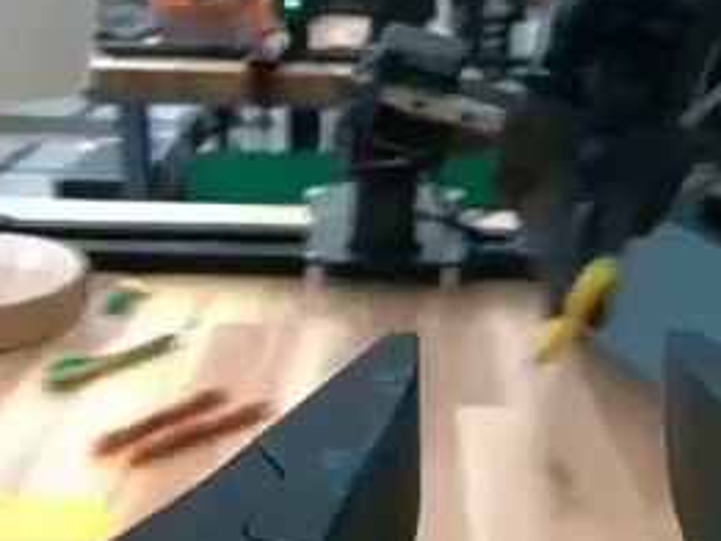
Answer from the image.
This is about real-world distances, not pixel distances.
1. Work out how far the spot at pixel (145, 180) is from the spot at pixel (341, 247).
~45.6 inches
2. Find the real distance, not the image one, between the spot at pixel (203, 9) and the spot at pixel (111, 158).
Best guess: 19.9 inches.
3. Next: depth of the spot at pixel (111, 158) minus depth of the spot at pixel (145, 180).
It's 17.5 inches farther away.
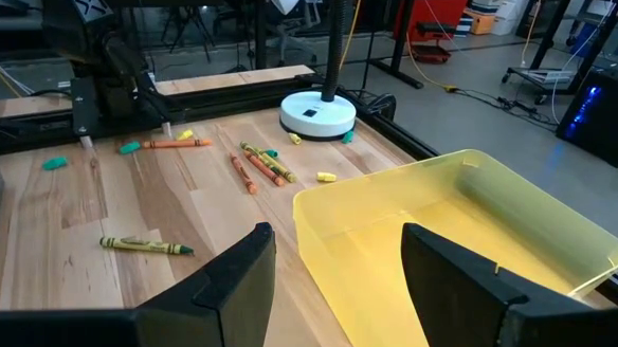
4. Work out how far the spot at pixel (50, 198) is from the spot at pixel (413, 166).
~16.2 inches
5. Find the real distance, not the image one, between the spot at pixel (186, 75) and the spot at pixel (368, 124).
Best guess: 101.8 inches.
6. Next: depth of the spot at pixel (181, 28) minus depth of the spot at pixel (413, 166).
It's 115.2 inches farther away.
